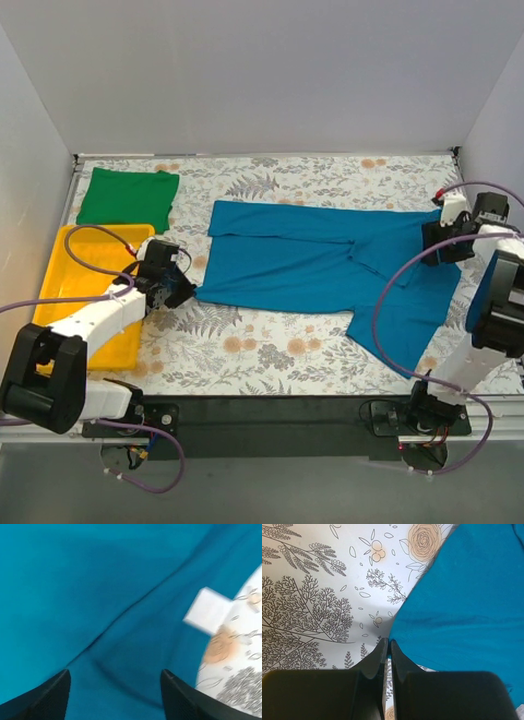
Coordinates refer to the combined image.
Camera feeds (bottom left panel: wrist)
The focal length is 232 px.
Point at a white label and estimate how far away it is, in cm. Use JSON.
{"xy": [210, 610], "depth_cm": 16.1}
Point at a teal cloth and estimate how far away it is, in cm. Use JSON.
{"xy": [47, 589], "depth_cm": 16.3}
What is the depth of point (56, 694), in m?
0.113
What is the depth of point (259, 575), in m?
0.159
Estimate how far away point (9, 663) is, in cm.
17.9
